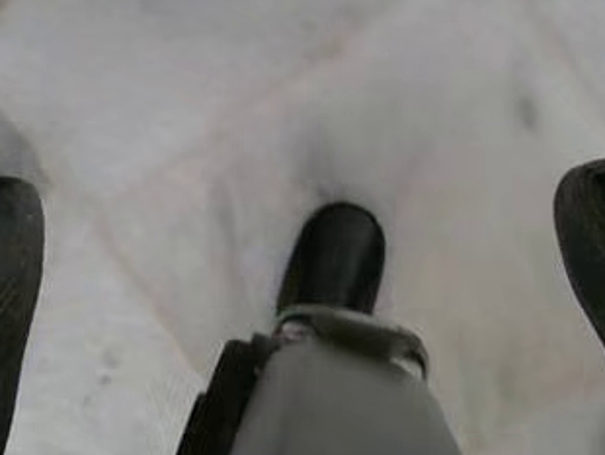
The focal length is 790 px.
Input: Depth to the point at (217, 317), please. Measure in millimetres. Roughly is fine.
Output: 668 millimetres
Input: Report the depth value at the point at (580, 272). Measure in millimetres. Roughly is fine.
Output: 104 millimetres
Input: I'd like the distance from the camera to the point at (86, 82). Measure in millimetres. Roughly is fine.
Output: 648 millimetres
Input: the point at (18, 55) or the point at (598, 280) nearer to camera
Output: the point at (598, 280)
Input: How far away from the viewer does the point at (420, 147) sit? Measure in millimetres. Roughly is fine.
Output: 647 millimetres
Input: Check whether the distance from the camera to the point at (584, 133) exceeds 1000 millimetres. (yes/no)
Output: no
